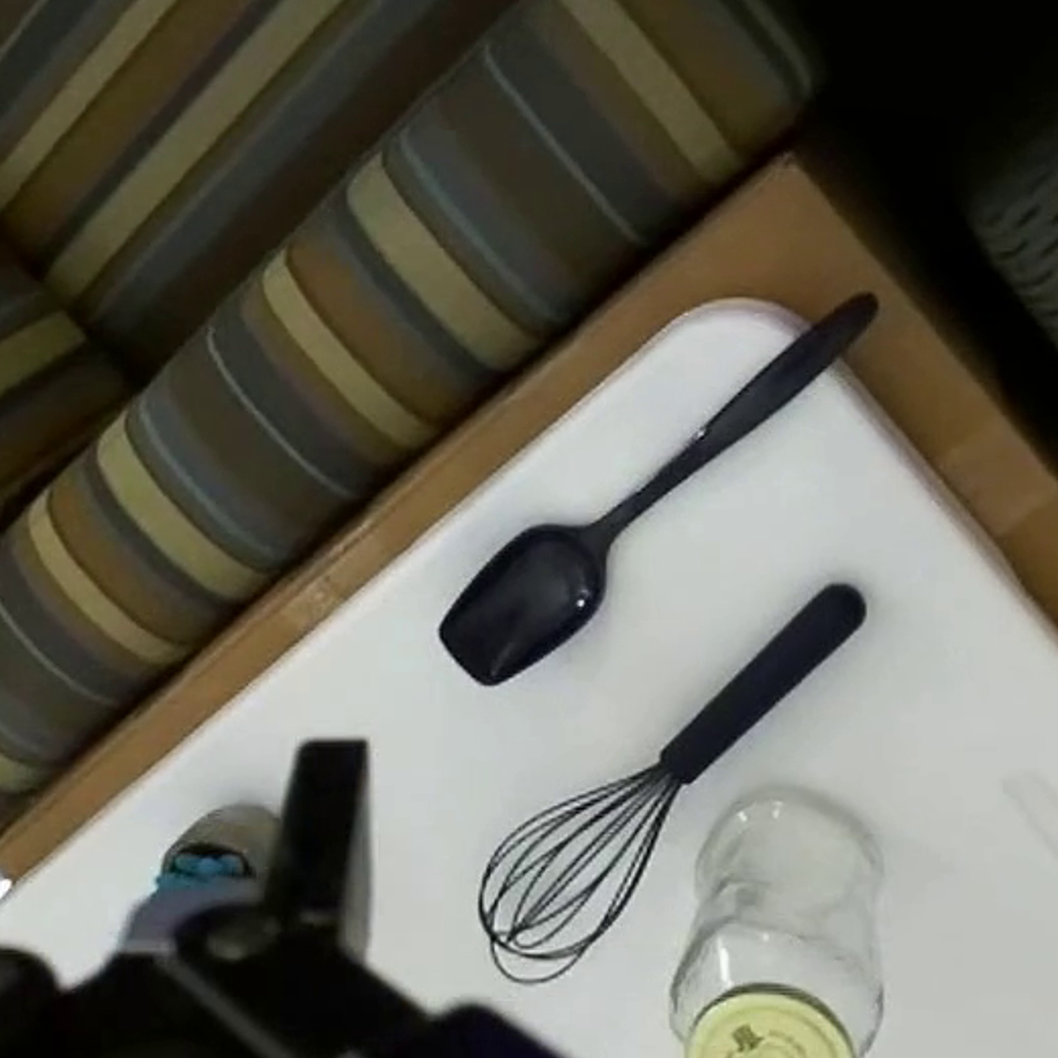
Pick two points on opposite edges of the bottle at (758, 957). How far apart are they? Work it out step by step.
Actual size ~ 8.4 cm
Endpoints: (684, 957), (877, 957)
Size in the image = 877 - 684 = 193 px
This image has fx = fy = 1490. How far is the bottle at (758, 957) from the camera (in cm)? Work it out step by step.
Distance from the camera = focal length * actual size / size in the image = 1490 * 8.4 / 193 = 64.8 cm
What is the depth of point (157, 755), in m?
0.868
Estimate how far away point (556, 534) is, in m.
0.708
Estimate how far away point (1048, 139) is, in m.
0.697
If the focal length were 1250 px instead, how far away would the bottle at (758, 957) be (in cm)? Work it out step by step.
Distance from the camera = focal length * actual size / size in the image = 1250 * 8.4 / 193 = 54.4 cm
